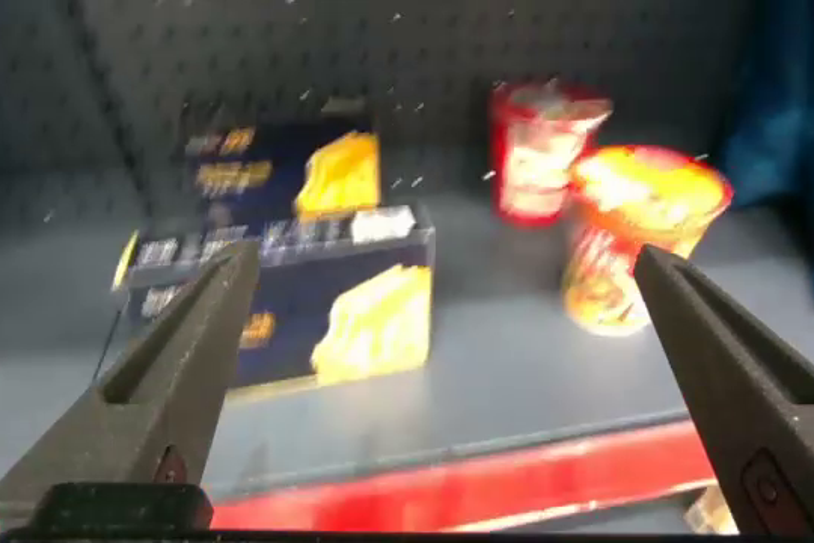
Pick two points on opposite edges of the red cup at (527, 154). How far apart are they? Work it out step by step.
Real size ≈ 11.8 cm
Opposite edges: (499, 211), (560, 88)
Apparent size = √((560 − 499)² + (211 − 88)²) = 137 px
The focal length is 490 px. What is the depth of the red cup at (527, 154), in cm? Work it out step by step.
Distance = focal length × real size / apparent size = 490 × 11.8 / 137 = 42.2 cm
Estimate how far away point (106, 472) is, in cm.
6.4
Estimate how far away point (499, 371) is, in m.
0.32
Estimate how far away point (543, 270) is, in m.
0.41
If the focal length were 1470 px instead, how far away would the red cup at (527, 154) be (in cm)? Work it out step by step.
Distance = focal length × real size / apparent size = 1470 × 11.8 / 137 = 126.6 cm
